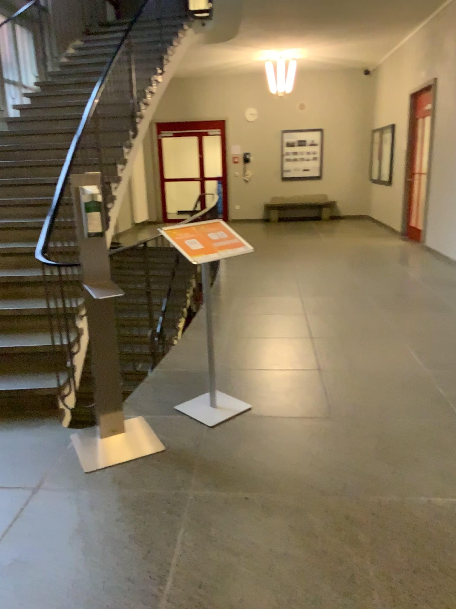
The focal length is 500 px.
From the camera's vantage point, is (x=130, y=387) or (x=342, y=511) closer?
(x=342, y=511)

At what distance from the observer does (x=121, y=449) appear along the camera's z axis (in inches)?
97.8

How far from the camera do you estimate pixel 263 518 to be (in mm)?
1986

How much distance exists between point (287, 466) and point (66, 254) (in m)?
1.63

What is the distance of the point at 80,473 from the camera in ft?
7.61

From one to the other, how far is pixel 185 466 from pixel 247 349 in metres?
1.56

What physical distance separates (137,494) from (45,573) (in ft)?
1.60

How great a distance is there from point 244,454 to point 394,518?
76 centimetres

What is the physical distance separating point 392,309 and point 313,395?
6.42 feet

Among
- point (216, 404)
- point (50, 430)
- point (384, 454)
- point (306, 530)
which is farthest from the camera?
point (216, 404)

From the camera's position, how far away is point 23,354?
3230 millimetres

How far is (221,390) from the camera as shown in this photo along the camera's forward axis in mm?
3168

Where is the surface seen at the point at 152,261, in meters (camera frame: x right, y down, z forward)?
(-0.53, -0.26, 3.56)

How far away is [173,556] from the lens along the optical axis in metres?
1.81

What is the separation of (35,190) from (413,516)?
403cm

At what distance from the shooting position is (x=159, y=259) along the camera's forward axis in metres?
3.65

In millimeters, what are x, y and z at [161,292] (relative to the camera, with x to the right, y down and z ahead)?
(-485, -38, 3703)

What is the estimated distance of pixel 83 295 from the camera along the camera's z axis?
2588 millimetres

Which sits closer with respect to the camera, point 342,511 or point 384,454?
point 342,511

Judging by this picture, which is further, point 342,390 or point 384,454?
point 342,390

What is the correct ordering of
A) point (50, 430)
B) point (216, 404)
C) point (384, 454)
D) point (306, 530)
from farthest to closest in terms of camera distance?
1. point (216, 404)
2. point (50, 430)
3. point (384, 454)
4. point (306, 530)

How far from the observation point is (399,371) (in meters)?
3.36

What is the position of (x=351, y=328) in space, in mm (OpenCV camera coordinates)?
(1051, 257, 4223)
